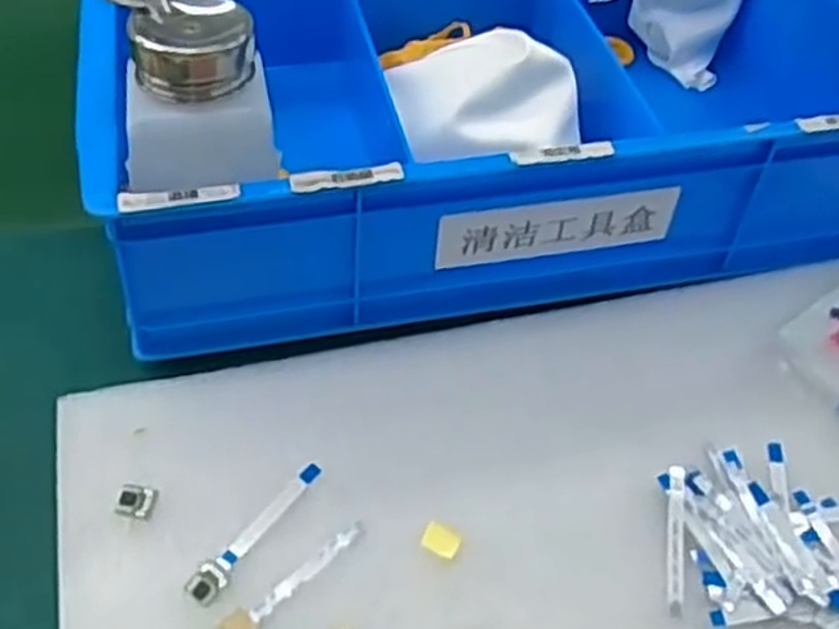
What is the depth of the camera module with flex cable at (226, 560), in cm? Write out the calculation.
Opposite edges: (312, 462), (192, 598)
Physical span ≈ 6.2 cm
Apparent span = √((312 − 192)² + (598 − 462)²) = 181 px
Focal length ≈ 950 px
Depth = focal length × physical span ÷ apparent span = 950 × 6.2 ÷ 181 = 32.5 cm
